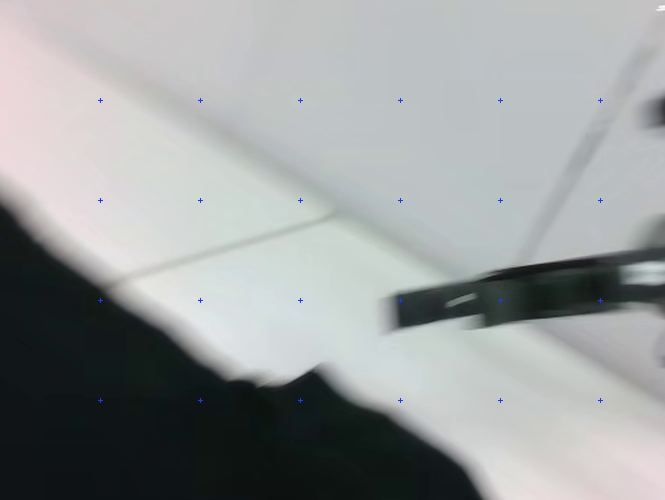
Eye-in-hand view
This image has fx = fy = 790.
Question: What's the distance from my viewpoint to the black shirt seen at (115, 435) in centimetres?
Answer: 42.8

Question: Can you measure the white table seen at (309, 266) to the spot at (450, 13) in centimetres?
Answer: 30.3

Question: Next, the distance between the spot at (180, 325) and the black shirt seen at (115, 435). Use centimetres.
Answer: 14.4

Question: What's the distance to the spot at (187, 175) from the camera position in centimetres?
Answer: 86.5

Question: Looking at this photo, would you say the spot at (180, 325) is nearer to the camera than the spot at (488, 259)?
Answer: Yes.

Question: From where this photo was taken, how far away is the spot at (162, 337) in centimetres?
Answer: 53.6

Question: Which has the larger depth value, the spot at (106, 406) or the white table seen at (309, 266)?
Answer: white table seen at (309, 266)

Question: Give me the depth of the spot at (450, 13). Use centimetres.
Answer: 82.0

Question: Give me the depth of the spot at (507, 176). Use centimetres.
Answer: 82.7

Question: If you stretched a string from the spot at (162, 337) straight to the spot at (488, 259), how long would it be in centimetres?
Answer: 42.3

